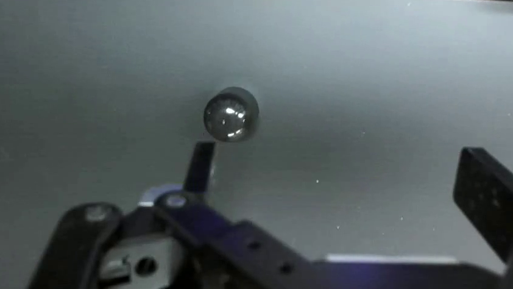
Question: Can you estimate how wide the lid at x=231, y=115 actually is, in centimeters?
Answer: 6 centimeters

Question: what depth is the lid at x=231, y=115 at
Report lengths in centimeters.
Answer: 45 centimeters

